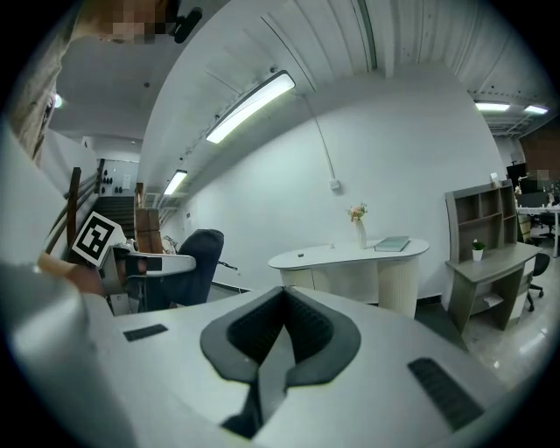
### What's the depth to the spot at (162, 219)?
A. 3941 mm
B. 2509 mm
A

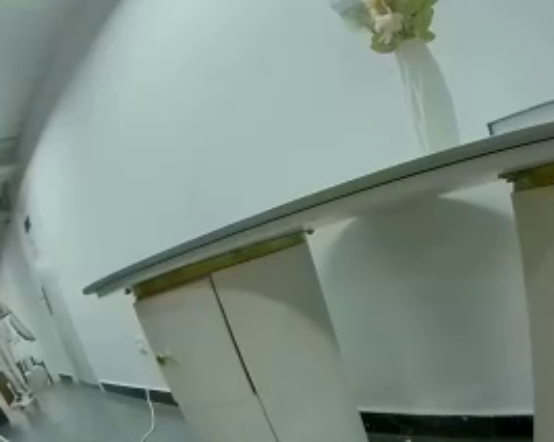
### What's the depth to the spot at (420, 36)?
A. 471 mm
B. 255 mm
A

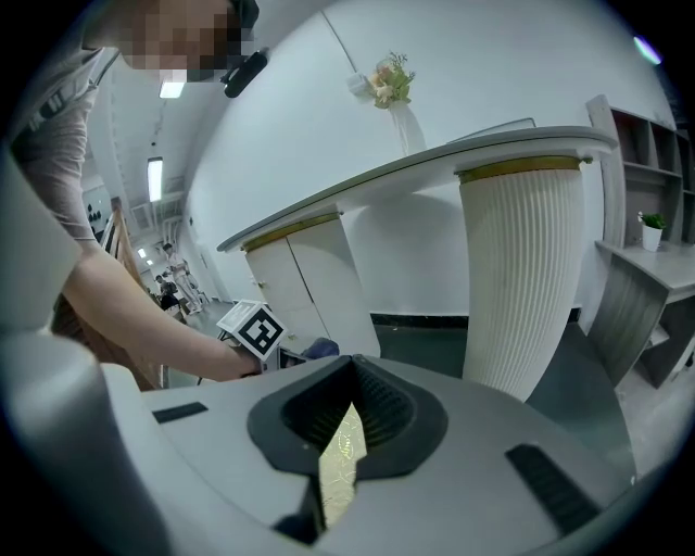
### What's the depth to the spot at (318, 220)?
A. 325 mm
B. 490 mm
B

